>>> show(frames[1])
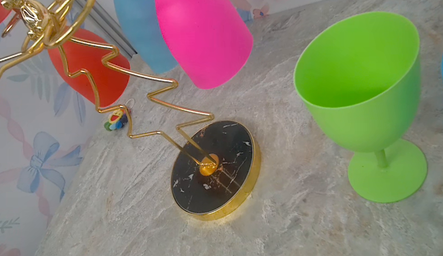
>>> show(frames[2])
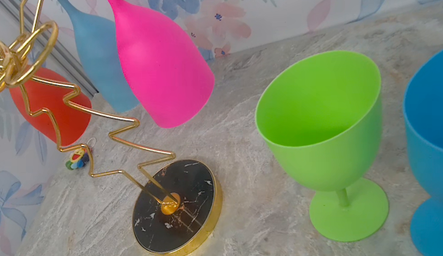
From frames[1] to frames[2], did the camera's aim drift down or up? Up.
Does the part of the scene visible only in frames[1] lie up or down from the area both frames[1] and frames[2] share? Down.
